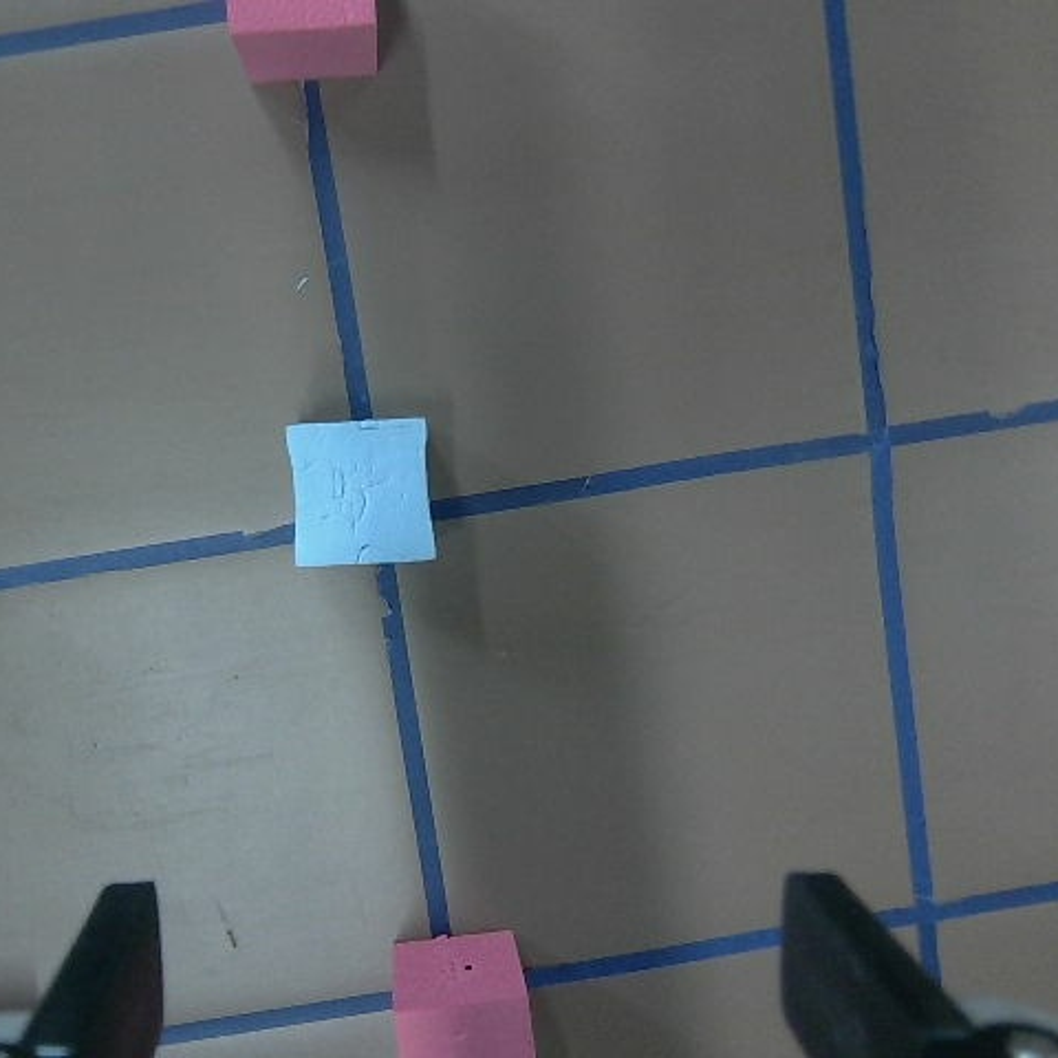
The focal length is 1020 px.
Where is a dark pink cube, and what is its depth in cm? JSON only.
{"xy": [463, 995], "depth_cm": 45.7}
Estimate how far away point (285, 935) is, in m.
0.503
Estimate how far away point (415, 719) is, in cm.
49.3
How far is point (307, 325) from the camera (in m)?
0.473
